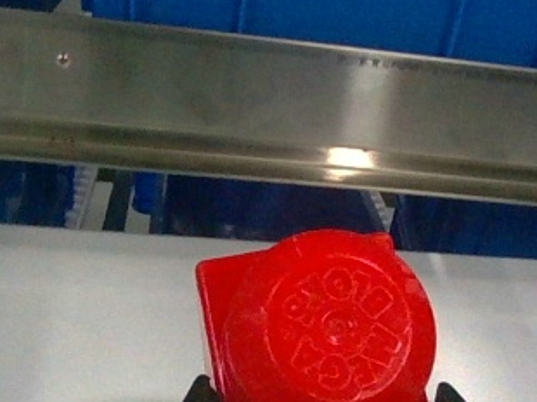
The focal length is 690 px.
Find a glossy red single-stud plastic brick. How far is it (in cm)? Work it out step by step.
Location: (317, 321)
Endpoints: (212, 361), (433, 325)
Size in the image = √((433 - 212)² + (361 - 325)²) = 224 px
Actual size ≈ 3.1 cm
Depth = focal length × actual size / size in the image = 690 × 3.1 / 224 = 9.5 cm
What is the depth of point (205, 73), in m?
0.433
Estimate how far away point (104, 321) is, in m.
0.472
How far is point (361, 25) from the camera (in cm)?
43.7
